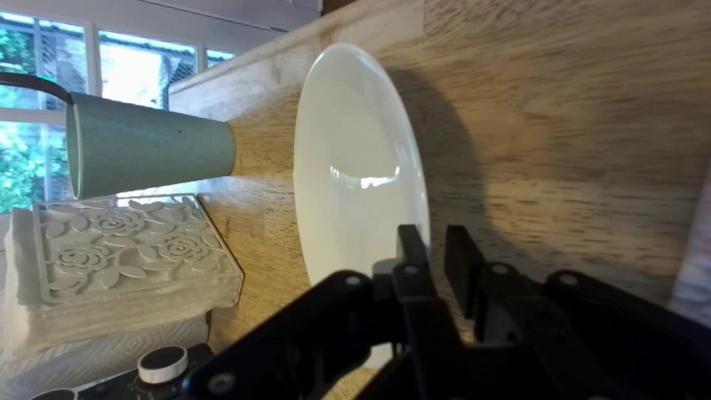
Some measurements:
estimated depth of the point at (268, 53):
33.7 centimeters
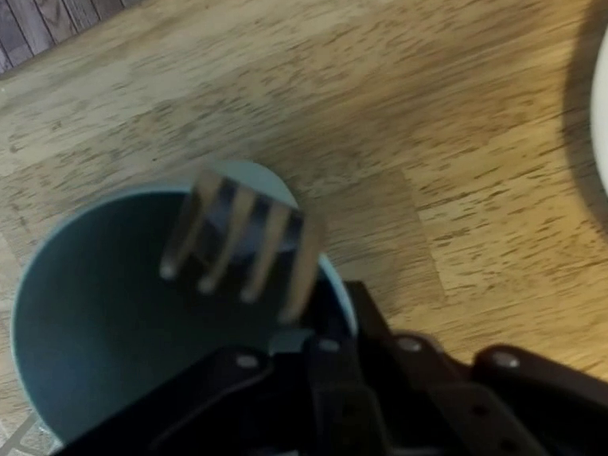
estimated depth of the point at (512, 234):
26.4 centimeters
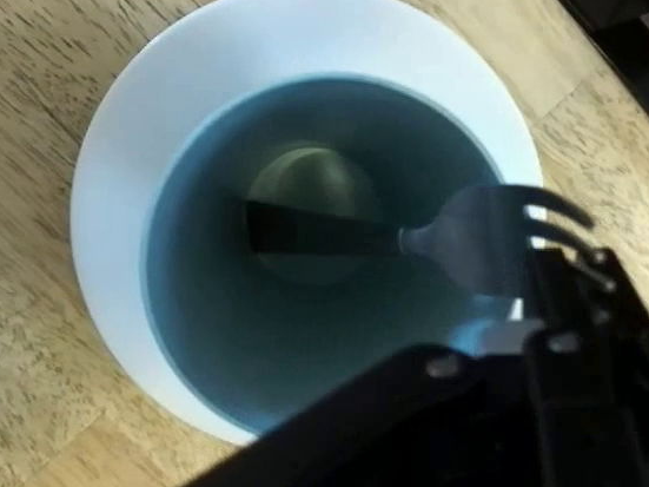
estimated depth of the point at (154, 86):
31.5 centimeters
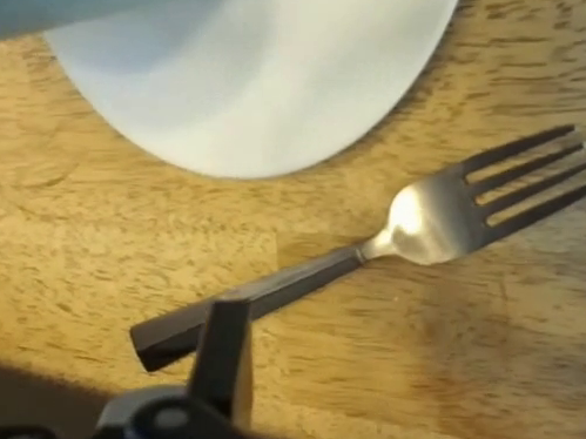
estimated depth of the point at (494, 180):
24.0 centimeters
